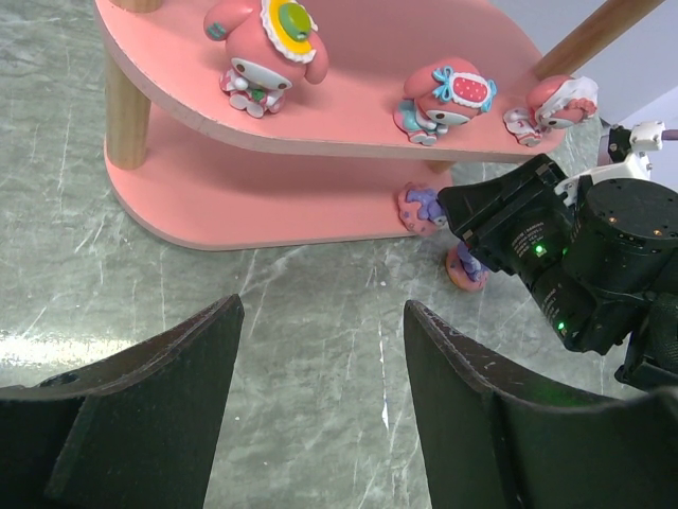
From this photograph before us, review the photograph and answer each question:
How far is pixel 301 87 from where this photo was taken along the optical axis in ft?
0.82

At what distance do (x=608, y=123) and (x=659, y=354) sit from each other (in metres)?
0.84

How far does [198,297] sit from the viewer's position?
0.37 m

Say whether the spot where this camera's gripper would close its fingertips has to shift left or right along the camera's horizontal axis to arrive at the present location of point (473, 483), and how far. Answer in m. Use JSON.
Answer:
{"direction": "right", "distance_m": 0.030}

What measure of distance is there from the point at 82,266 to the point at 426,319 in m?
0.32

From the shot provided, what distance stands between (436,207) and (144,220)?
0.948 feet

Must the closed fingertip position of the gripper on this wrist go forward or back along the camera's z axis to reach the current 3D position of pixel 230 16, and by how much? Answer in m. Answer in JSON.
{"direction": "forward", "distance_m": 0.034}

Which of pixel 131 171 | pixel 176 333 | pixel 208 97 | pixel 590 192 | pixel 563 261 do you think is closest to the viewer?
pixel 176 333

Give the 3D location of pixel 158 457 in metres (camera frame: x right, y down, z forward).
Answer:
(-0.036, 0.040, 0.083)

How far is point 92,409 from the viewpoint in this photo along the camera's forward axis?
0.06 metres

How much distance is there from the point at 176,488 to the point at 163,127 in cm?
36.0

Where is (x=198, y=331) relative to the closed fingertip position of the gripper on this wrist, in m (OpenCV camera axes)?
(-0.030, 0.002, -0.042)

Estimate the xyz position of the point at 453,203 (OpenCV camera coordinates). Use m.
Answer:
(0.111, -0.051, 0.394)

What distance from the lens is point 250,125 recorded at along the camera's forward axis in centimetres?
22.4

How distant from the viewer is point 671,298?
25.0 cm

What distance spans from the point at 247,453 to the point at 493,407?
0.33 m

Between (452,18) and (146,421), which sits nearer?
(146,421)

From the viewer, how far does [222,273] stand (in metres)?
0.39

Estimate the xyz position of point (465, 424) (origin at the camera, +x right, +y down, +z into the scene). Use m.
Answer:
(0.024, 0.031, 0.077)

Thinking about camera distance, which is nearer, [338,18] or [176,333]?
[176,333]

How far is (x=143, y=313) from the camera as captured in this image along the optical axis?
348 millimetres

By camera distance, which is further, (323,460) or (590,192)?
(323,460)

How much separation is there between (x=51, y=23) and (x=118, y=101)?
217mm

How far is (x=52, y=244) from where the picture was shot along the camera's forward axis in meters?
0.34

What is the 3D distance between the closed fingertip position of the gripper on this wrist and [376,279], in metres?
0.32

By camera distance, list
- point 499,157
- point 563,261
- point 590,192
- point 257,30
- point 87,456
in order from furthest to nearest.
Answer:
point 499,157 > point 563,261 > point 590,192 > point 257,30 > point 87,456

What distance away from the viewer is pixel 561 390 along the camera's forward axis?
7.0 cm
